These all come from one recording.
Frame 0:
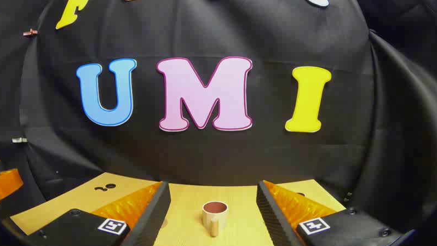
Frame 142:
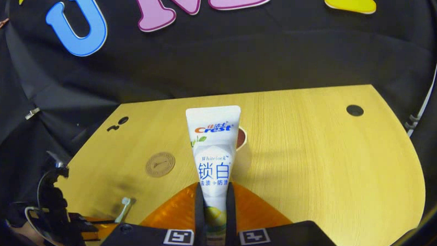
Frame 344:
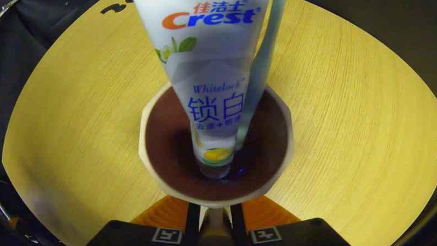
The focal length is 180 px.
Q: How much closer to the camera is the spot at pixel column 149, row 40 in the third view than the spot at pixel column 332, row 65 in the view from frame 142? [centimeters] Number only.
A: 21.4
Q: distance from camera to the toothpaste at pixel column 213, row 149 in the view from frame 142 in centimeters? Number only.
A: 13.5
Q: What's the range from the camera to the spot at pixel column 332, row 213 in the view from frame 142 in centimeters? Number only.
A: 23.0
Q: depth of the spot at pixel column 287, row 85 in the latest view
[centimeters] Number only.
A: 19.2
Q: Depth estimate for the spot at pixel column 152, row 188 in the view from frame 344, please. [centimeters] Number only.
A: 17.2
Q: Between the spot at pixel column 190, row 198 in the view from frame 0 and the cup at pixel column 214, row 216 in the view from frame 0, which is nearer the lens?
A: cup at pixel column 214, row 216 in the view from frame 0
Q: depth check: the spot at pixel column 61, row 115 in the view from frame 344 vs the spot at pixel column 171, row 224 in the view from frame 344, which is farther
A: spot at pixel column 61, row 115 in the view from frame 344
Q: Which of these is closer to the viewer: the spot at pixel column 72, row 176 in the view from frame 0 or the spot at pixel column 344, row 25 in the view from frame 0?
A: spot at pixel column 344, row 25 in the view from frame 0
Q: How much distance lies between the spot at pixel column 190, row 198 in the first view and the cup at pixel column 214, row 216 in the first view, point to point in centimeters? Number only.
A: 27.0
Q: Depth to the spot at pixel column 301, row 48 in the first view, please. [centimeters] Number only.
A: 59.2
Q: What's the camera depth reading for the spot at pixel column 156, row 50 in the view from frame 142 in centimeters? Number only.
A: 46.4
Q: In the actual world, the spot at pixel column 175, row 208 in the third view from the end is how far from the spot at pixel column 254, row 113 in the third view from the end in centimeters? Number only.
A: 51.9
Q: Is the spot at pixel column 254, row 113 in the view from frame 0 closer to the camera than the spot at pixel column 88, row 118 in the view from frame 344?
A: no
